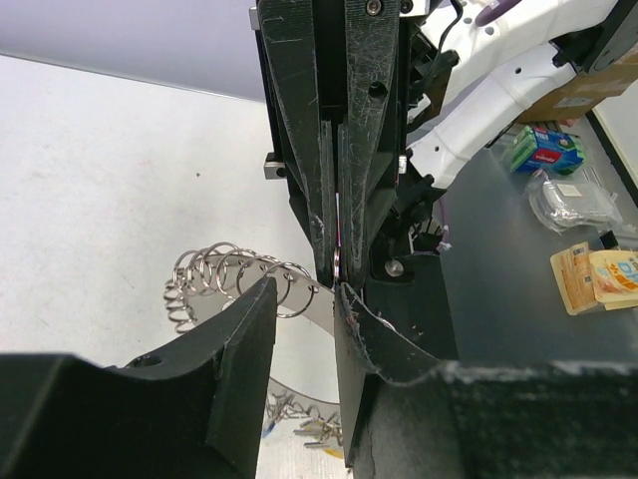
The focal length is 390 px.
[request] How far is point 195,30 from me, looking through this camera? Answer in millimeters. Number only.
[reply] 664
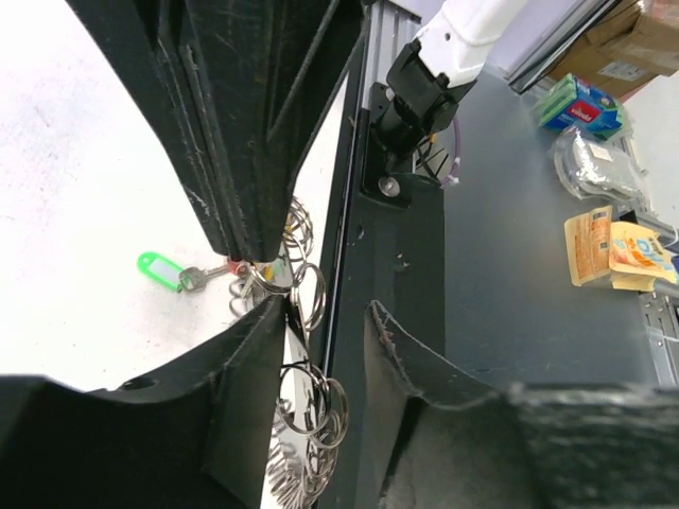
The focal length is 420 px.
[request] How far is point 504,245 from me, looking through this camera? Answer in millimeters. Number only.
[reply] 583
